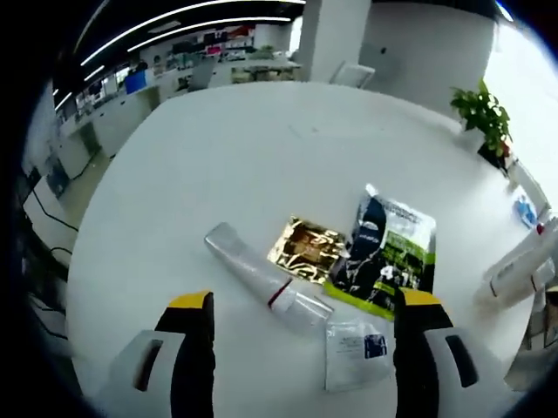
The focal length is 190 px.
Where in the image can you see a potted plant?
(484, 117)

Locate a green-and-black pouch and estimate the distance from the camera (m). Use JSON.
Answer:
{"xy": [388, 252], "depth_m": 0.179}

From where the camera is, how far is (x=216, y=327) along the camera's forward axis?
0.12 metres

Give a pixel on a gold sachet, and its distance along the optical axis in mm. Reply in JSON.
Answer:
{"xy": [305, 248], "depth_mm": 178}

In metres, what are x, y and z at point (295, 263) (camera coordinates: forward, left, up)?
(0.167, 0.002, -0.045)

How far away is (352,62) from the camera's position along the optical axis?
1.84 m

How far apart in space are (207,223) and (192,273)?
59 mm

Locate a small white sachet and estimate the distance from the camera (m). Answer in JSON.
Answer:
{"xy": [352, 349], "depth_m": 0.119}

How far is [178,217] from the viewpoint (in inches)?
7.35

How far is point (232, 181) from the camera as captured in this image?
23.0cm

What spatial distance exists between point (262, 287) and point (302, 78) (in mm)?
2743

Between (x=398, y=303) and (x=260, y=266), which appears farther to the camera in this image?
(x=260, y=266)

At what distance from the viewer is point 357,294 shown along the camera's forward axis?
0.495 ft

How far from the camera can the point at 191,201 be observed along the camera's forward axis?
0.20m

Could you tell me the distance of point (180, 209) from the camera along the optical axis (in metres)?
0.19

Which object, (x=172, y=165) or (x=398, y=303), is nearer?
(x=398, y=303)

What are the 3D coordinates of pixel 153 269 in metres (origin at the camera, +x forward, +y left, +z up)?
(0.142, 0.150, -0.057)

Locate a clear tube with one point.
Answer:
(262, 278)

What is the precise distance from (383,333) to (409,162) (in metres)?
0.32

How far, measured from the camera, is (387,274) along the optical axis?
164 mm

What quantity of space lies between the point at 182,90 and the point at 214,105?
2283mm

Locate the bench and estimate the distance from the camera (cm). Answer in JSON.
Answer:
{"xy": [218, 148], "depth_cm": 28.0}

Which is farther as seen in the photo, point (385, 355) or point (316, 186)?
point (316, 186)
